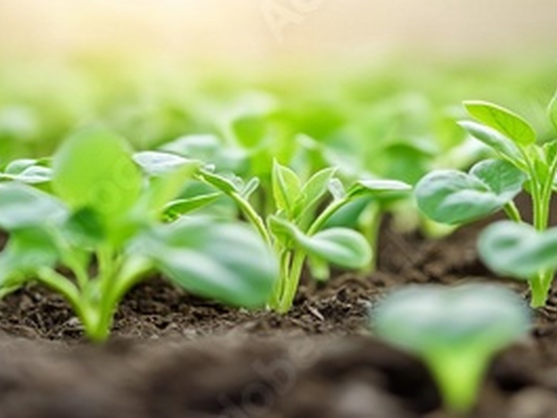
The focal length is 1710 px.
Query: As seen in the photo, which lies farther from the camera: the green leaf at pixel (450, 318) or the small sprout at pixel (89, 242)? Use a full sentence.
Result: Seen from the camera, of the green leaf at pixel (450, 318) and the small sprout at pixel (89, 242) the further one is the small sprout.
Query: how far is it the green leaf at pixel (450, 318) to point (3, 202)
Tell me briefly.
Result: Straight-line distance, the green leaf at pixel (450, 318) to point (3, 202): 116mm.
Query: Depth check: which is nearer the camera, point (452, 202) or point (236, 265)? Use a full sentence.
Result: Between point (452, 202) and point (236, 265), the one more in the foreground is point (236, 265).
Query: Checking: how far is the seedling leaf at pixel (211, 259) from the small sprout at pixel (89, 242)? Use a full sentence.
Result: The Euclidean distance from the seedling leaf at pixel (211, 259) to the small sprout at pixel (89, 242) measures 37mm.
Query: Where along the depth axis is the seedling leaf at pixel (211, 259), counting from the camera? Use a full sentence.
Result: In camera coordinates, the seedling leaf at pixel (211, 259) has a depth of 371mm.
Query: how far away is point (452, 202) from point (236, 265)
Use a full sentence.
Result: In the real scene, point (236, 265) and point (452, 202) are separated by 86mm, point to point.
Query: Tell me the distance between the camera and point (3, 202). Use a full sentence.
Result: The range from the camera to point (3, 202) is 395mm.
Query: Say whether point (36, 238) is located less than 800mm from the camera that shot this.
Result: Yes.
